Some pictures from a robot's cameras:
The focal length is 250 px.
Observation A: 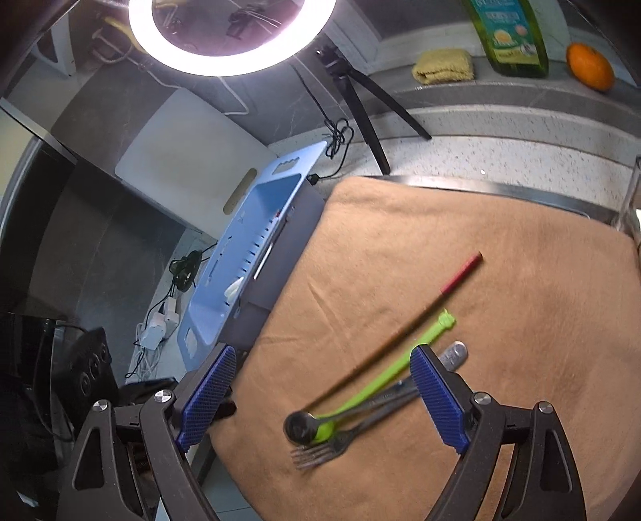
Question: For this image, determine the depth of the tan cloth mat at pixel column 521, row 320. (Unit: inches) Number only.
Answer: 5.3

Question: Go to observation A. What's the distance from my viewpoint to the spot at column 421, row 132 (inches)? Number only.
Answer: 12.3

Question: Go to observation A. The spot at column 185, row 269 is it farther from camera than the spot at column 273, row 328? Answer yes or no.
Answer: yes

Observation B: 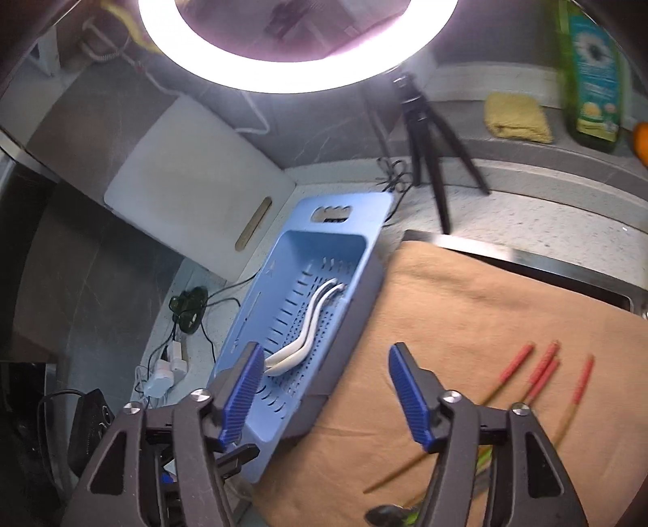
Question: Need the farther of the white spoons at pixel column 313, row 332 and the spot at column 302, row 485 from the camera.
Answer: white spoons at pixel column 313, row 332

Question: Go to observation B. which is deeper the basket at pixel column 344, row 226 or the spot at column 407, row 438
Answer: basket at pixel column 344, row 226

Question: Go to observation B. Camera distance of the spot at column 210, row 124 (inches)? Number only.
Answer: 16.0

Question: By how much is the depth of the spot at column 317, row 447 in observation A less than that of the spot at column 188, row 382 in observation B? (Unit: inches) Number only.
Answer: 12.2

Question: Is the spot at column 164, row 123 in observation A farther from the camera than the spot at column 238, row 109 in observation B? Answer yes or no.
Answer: yes

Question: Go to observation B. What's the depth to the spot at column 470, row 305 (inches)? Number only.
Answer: 8.7

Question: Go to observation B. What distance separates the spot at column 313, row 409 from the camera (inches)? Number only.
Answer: 10.1

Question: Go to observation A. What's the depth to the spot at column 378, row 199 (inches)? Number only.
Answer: 10.5

